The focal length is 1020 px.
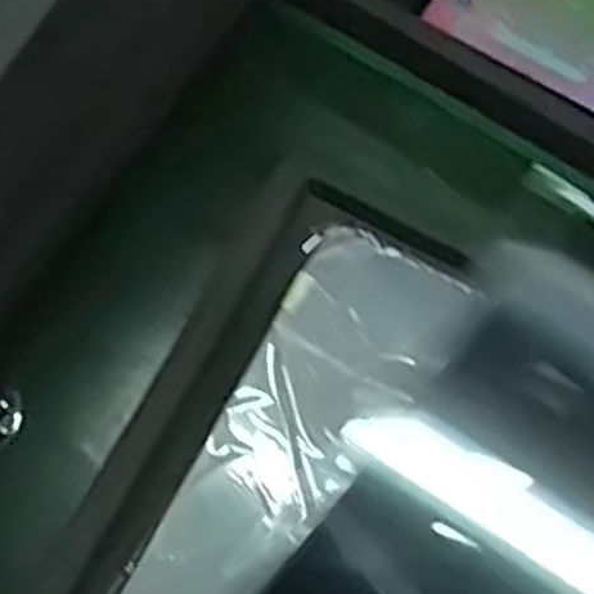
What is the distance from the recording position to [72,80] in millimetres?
428

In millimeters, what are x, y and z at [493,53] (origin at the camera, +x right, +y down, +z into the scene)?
(119, -149, 631)

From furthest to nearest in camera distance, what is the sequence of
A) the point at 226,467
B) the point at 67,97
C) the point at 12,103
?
1. the point at 226,467
2. the point at 67,97
3. the point at 12,103

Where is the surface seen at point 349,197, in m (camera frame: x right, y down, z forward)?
(0.030, -0.057, 0.589)

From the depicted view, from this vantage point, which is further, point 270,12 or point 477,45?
point 477,45

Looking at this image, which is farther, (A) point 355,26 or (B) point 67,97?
(A) point 355,26

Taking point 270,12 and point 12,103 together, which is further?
point 270,12

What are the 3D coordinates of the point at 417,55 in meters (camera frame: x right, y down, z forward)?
(0.071, -0.144, 0.616)

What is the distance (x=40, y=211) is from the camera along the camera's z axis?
0.48 m

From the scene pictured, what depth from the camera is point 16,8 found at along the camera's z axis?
14.83 inches

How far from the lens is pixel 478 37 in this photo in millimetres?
632

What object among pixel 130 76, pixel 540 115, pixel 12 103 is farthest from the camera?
pixel 540 115

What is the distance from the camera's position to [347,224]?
588 mm

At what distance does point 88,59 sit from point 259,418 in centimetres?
22.8

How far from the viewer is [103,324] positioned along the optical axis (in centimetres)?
61.9

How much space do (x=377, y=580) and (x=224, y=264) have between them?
19.4cm

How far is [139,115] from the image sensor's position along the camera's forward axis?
514mm

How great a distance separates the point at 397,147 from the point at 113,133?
0.18 meters

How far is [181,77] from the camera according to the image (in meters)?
0.54

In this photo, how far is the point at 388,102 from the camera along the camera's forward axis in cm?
60.5

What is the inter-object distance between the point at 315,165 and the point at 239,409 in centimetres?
14.6

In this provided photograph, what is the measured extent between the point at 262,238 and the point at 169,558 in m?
0.19

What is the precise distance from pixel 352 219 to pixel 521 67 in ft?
0.48
